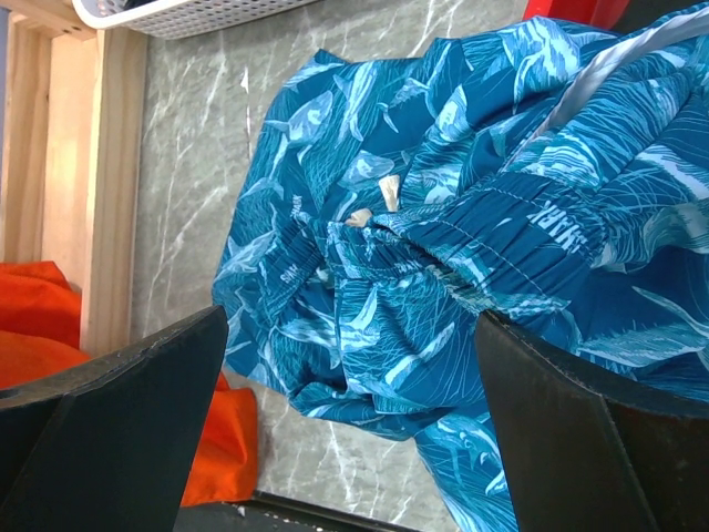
Query: Is the pixel column number of the fabric located at (579,254) lower than that of the image's centre column?
A: no
B: yes
Result: A
Query: In a left-to-right mirrored copy of this picture, which half holds the part of the white basket located at (168,19): left or right?
A: left
B: right
Result: B
